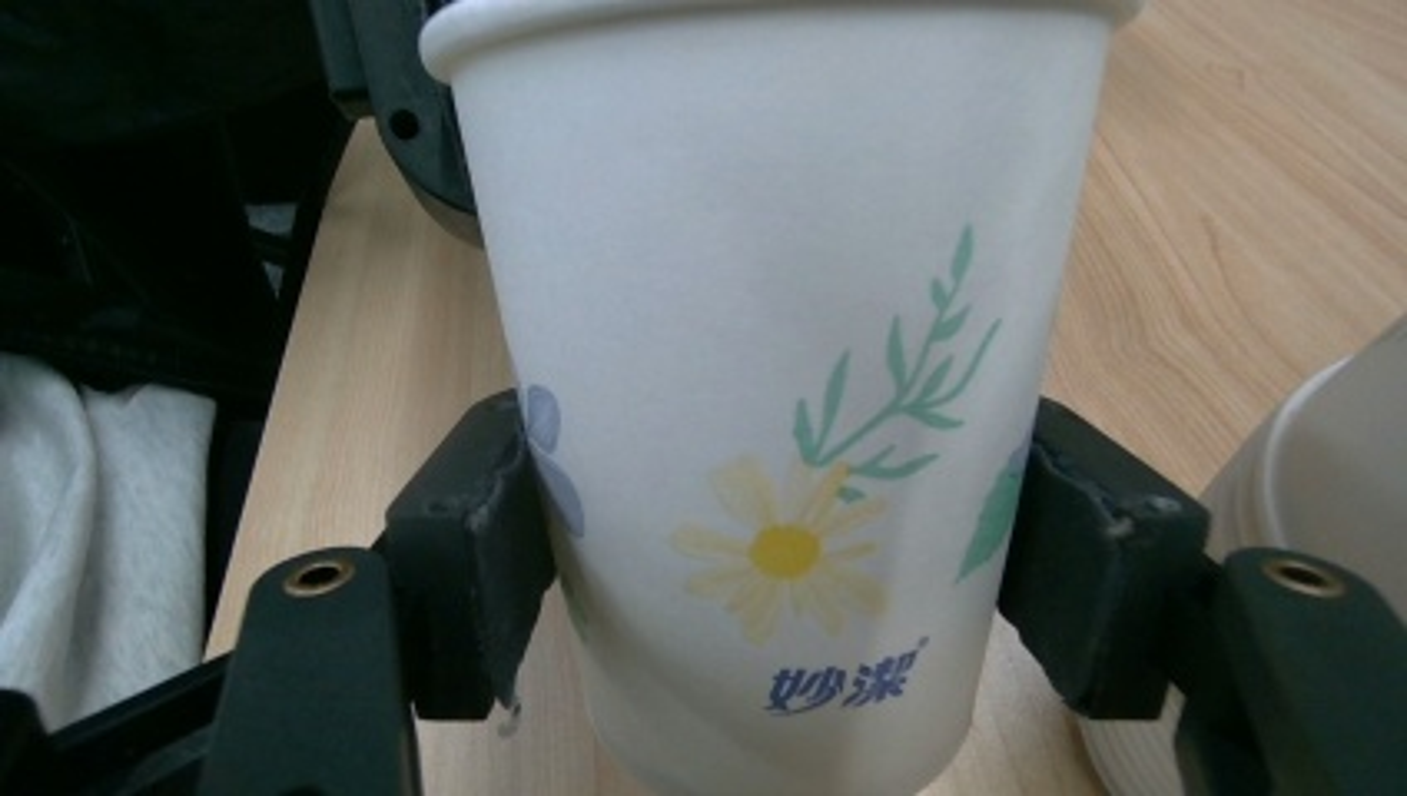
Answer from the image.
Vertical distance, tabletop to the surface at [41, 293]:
3.0cm
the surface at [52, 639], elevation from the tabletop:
1.7cm
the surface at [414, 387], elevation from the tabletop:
0.0cm
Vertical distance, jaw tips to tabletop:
9.8cm
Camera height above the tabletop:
19.2cm
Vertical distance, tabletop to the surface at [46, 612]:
2.0cm
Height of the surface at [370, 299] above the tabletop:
0.0cm
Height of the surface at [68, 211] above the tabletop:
4.5cm
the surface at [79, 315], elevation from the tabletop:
1.7cm
